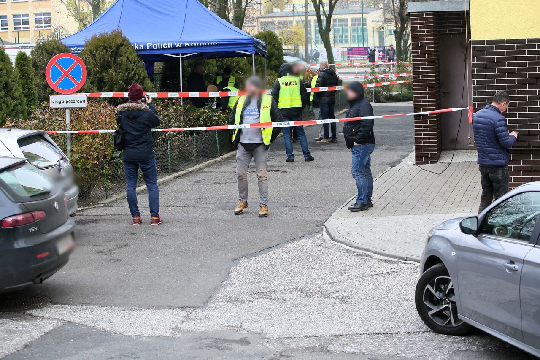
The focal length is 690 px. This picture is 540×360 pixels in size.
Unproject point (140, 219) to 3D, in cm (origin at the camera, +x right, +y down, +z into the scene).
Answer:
(-179, 54, 952)

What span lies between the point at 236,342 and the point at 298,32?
73.8 metres

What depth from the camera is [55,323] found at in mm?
5621

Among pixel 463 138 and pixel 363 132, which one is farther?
pixel 463 138

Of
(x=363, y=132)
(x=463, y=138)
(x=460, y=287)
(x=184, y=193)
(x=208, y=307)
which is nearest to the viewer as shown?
(x=460, y=287)

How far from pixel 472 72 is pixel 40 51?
10.6 meters

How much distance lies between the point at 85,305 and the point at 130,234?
9.48ft

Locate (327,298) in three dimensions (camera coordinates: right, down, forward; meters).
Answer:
(0.52, 1.07, 6.25)

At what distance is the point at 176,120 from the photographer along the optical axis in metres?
15.0

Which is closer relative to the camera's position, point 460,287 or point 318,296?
point 460,287

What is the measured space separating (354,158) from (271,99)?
4.79 ft

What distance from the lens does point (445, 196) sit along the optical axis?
10.6m

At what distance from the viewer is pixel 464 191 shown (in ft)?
35.7

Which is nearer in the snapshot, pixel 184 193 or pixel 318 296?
pixel 318 296

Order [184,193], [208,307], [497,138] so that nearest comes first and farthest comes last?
1. [208,307]
2. [497,138]
3. [184,193]

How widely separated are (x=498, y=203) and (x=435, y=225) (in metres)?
3.90

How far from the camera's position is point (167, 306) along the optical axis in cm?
607

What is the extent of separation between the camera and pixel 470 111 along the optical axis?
36.4 feet

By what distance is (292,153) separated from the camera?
582 inches

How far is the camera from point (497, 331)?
454cm

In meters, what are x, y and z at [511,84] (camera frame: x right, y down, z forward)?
(3.59, -1.42, 10.24)

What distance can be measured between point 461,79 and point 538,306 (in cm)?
1101

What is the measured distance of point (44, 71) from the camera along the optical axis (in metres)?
16.3
